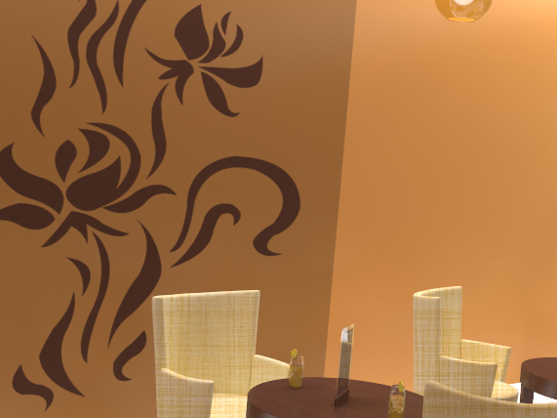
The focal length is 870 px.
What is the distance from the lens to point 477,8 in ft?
14.0

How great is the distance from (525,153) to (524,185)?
248mm

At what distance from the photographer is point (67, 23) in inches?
177

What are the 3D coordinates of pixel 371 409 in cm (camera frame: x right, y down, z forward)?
(40, 86, 372)

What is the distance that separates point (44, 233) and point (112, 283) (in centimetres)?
49

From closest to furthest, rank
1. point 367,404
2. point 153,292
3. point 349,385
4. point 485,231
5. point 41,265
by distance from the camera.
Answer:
point 367,404, point 349,385, point 41,265, point 153,292, point 485,231

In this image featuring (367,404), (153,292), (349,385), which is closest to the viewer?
(367,404)

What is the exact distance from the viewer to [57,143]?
450 cm

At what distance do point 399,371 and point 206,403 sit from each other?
2544 millimetres

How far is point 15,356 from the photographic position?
4462 millimetres

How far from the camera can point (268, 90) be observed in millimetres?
5290

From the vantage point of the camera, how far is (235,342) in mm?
4635

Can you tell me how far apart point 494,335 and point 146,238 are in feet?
10.6

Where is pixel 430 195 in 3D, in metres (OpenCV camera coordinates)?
(1.10, -0.09, 6.24)

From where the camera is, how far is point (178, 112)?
16.1ft

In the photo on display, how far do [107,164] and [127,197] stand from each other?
218 mm

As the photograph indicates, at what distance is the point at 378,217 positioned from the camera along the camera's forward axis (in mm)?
5944

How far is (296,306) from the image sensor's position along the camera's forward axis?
5.57 m

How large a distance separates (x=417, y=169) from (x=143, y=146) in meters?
2.18

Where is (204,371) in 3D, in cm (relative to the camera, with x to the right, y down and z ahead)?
(-39, 86, 459)

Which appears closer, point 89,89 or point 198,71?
point 89,89

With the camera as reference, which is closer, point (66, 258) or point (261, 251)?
point (66, 258)

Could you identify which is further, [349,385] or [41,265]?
[41,265]
